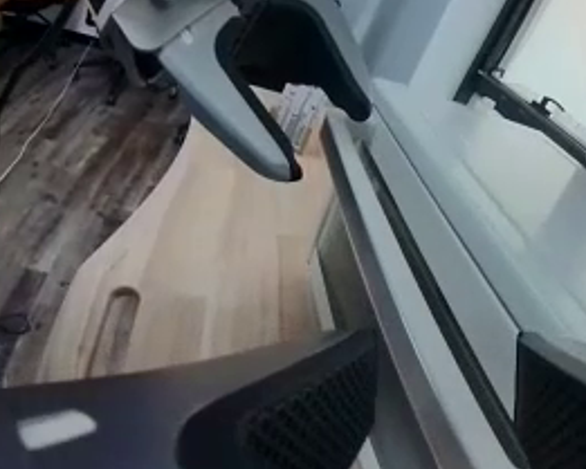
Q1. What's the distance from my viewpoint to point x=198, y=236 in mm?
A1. Approximately 478mm

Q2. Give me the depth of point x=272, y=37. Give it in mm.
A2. Approximately 204mm

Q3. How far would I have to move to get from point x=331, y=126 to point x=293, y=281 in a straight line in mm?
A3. Approximately 264mm

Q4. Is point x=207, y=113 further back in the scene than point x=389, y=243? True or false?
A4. True

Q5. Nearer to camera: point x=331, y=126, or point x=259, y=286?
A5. Point x=331, y=126

